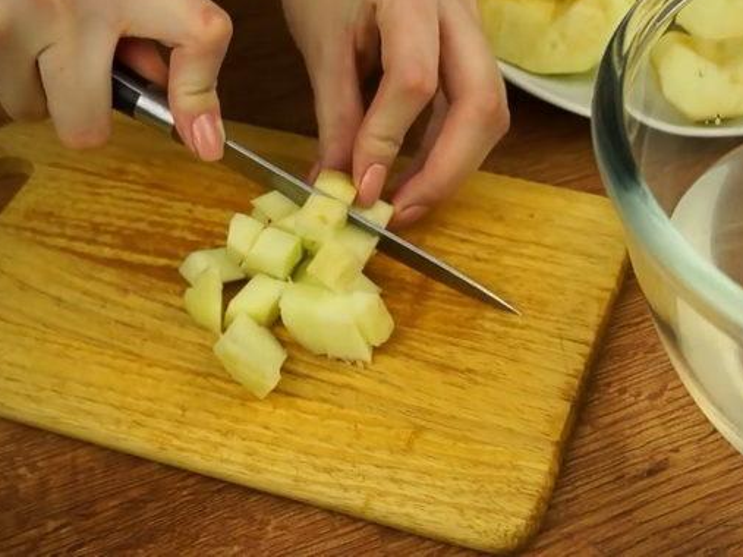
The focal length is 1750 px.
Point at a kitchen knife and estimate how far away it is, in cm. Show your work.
Position in the image: (287, 185)
Opposite edges: (112, 82), (516, 311)
Apparent span = sqrt((516 - 112)^2 + (311 - 82)^2) = 464 px
Actual span: about 20.0 cm
Depth = focal length * actual span / apparent span = 1750 * 20.0 / 464 = 75.4 cm
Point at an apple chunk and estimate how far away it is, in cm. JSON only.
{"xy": [724, 72], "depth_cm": 75.6}
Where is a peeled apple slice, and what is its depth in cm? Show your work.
Position in the image: (553, 21)
Opposite edges: (482, 25), (625, 13)
Apparent span = sqrt((625 - 482)^2 + (25 - 13)^2) = 144 px
Actual span: about 6.7 cm
Depth = focal length * actual span / apparent span = 1750 * 6.7 / 144 = 81.4 cm
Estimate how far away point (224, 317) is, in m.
0.75
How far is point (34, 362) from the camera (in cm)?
73.3
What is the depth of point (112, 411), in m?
0.71
